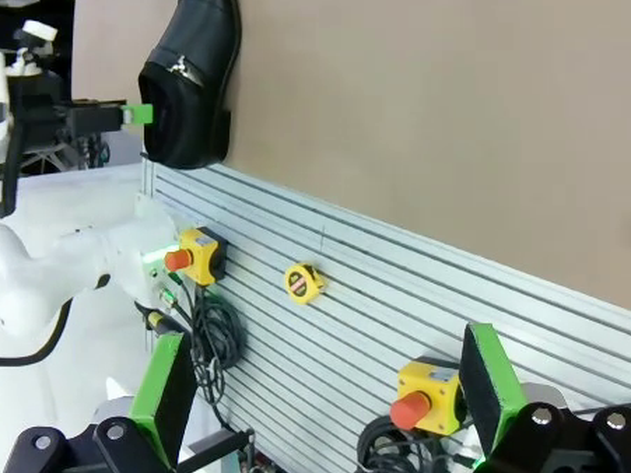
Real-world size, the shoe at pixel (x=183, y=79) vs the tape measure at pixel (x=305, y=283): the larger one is the shoe.
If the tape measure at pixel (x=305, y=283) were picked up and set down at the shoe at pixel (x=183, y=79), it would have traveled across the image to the left.
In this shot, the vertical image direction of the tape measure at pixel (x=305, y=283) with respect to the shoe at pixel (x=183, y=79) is down.
